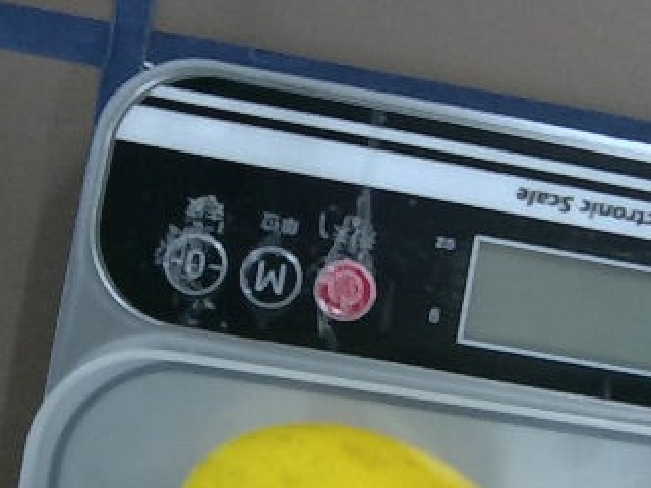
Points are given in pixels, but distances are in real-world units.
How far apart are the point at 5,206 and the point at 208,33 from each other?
5.7 centimetres

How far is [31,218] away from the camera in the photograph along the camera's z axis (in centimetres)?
20.1

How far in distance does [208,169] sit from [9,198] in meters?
0.05

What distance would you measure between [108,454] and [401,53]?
0.10m

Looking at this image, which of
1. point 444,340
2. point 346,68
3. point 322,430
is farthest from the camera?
point 346,68

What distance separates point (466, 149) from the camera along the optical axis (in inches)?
7.41

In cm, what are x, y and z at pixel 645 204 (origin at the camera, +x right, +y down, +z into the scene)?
(6.5, -0.8, 19.0)

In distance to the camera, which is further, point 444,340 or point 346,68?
point 346,68

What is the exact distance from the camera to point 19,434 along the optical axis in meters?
0.20

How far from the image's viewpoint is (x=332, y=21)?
0.21 m

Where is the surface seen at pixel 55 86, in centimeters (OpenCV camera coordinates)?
(-5.7, -3.3, 20.3)

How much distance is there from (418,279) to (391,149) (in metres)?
0.03

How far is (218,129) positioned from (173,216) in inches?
0.75

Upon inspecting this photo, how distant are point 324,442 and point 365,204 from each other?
0.05 metres

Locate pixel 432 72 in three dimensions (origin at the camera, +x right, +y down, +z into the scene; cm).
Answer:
(2.3, -3.8, 20.9)

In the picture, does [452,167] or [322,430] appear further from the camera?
[452,167]

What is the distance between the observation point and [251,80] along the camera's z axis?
186 millimetres

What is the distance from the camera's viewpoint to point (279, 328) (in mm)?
184

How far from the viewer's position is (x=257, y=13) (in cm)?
20.6

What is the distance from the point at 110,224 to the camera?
7.16 inches

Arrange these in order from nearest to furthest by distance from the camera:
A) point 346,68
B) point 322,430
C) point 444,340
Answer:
point 322,430 < point 444,340 < point 346,68

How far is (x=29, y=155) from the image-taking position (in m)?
0.20
